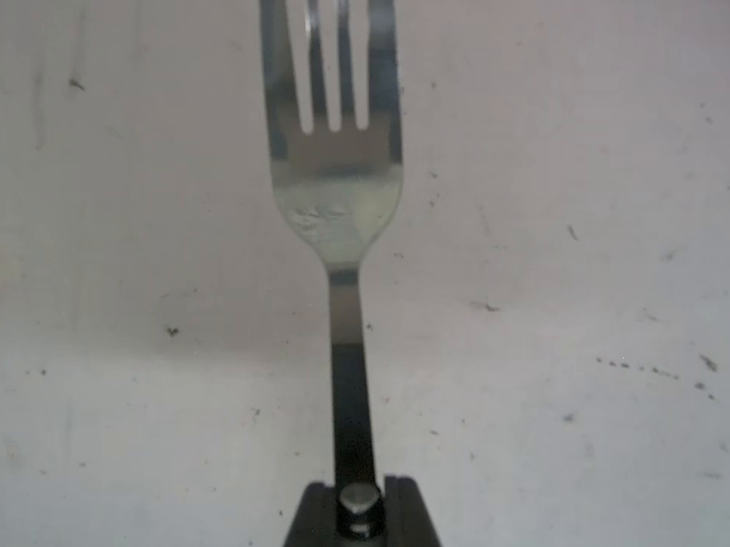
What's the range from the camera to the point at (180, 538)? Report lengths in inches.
It's about 5.3 inches away.
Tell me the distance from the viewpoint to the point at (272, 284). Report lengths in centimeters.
It's roughly 12.5 centimeters from the lens.
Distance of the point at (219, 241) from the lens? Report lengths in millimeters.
Roughly 123 millimeters.
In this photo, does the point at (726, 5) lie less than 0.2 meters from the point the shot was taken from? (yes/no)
Yes.
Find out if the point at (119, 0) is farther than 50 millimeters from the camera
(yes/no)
Yes.
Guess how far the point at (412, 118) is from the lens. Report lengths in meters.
Approximately 0.120 meters.
